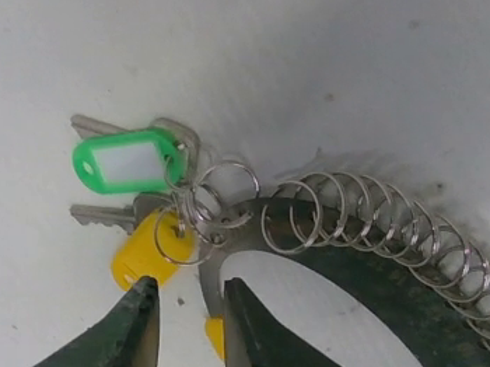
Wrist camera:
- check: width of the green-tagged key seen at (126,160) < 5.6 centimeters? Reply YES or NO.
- YES.
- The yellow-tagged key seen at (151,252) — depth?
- Approx. 20.9 centimeters.
